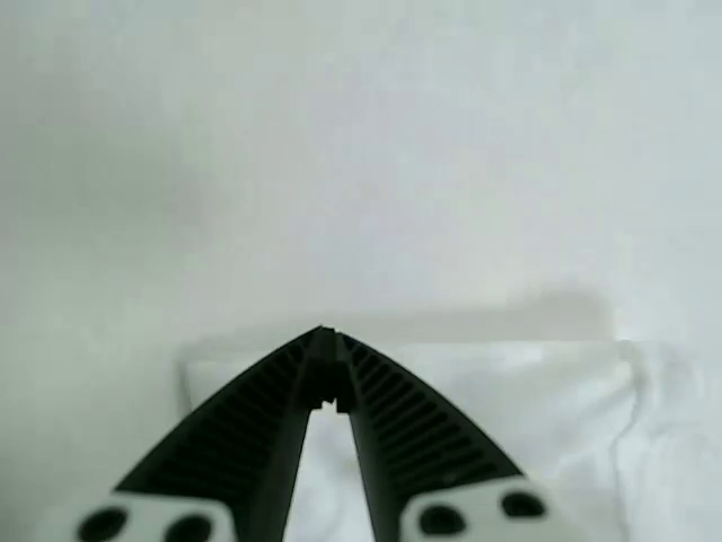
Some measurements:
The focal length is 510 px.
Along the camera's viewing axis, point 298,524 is 7.7 inches out.
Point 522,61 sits 7.4 inches from the camera.
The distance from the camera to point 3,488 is 7.2 inches.
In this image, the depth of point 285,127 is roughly 7.1 inches.
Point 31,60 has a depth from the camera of 6.6 inches.
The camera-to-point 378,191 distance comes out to 7.4 inches.
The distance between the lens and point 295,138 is 7.1 inches.
